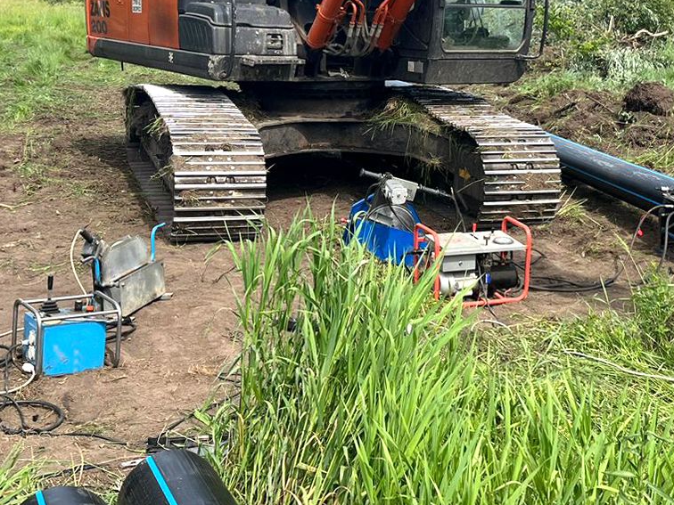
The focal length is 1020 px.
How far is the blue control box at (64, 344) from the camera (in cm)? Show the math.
Opposite edges: (22, 344), (106, 344)
Actual size ~ 39.5 cm
Apparent size = 106 - 22 = 84 px
Distance = focal length * actual size / apparent size = 1020 * 39.5 / 84 = 479.6 cm
